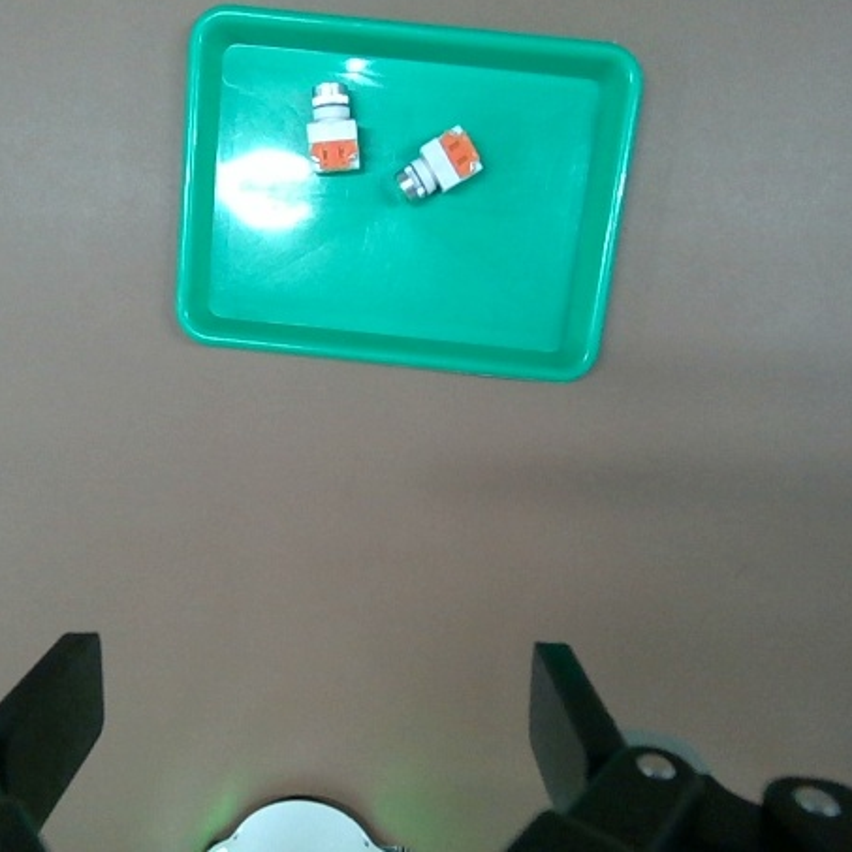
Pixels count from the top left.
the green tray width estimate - 33.4 cm
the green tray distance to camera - 59.2 cm
